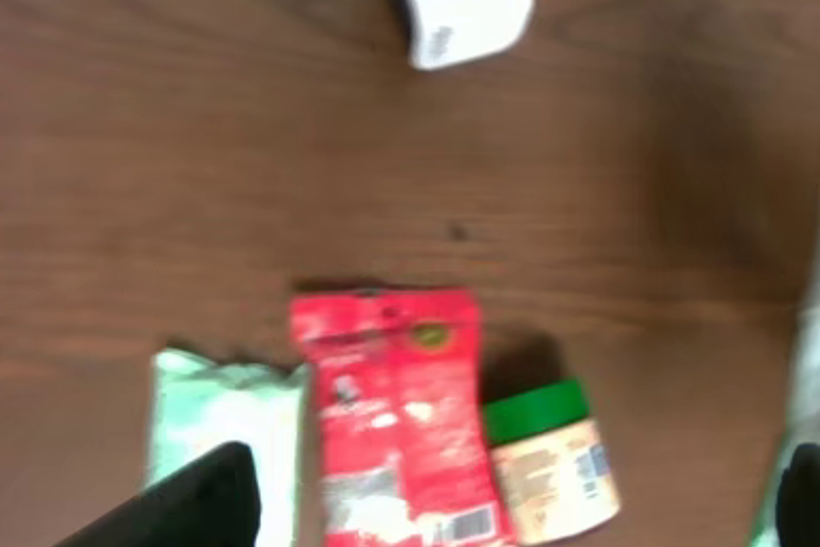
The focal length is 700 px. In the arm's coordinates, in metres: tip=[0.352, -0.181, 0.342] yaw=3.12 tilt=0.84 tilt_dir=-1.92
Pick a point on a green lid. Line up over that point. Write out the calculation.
Green lid: at (543, 409)
Where the gripper would land: (304, 472)
Offset right in the picture ≈ 0.125 m
Offset up in the picture ≈ 0.037 m
Picture right, in the arm's axes = (cos(yaw), sin(yaw)) = (cos(3.12), sin(3.12)) = (-1.000, 0.022)
Picture up, in the arm's axes = (-sin(yaw), cos(yaw)) = (-0.022, -1.000)
Move = offset right × picture right + offset up × picture up = 0.125 × (-1.000, 0.022) + 0.037 × (-0.022, -1.000) = (-0.126, -0.034) m
Goal = tip + move = (0.352, -0.181) + (-0.126, -0.034) = (0.226, -0.215) m
Distance to move = √((-0.126)² + (-0.034)²) = 0.131 m
Lined up before the move (within 0.02 m)? 0.131 ≥ 0.02, so no
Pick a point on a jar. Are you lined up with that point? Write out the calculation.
Jar: at (554, 471)
Where the gripper would land: (304, 472)
Offset right in the picture ≈ 0.131 m
Offset up in the picture ≈ 0.002 m
Picture right, in the arm's axes = (cos(yaw), sin(yaw)) = (cos(3.12), sin(3.12)) = (-1.000, 0.022)
Picture up, in the arm's axes = (-sin(yaw), cos(yaw)) = (-0.022, -1.000)
Move = offset right × picture right + offset up × picture up = 0.131 × (-1.000, 0.022) + 0.002 × (-0.022, -1.000) = (-0.131, 0.001) m
Goal = tip + move = (0.352, -0.181) + (-0.131, 0.001) = (0.221, -0.180) m
Distance to move = √((-0.131)² + 0.001²) = 0.131 m
Lined up (within 0.02 m)? 0.131 ≥ 0.02, so no
